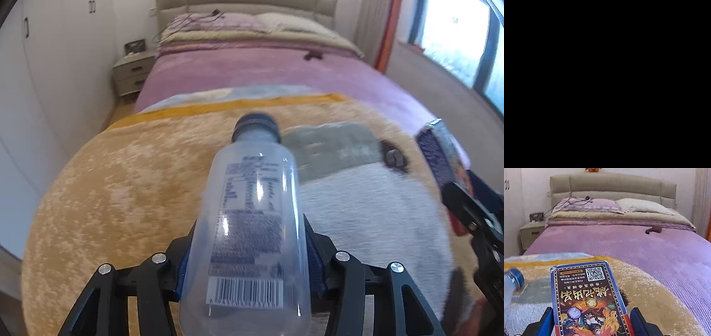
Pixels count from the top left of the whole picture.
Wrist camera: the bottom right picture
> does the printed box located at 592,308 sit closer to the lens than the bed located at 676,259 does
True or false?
True
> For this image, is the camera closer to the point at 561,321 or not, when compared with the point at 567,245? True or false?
True
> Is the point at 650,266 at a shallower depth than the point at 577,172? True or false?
True
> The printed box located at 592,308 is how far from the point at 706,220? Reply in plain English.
The Euclidean distance from the point at 706,220 to the printed box located at 592,308 measures 97.3 inches.
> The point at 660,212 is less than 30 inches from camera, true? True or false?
False
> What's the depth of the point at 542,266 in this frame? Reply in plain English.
Along the camera's viewing axis, the point at 542,266 is 11.6 inches out.
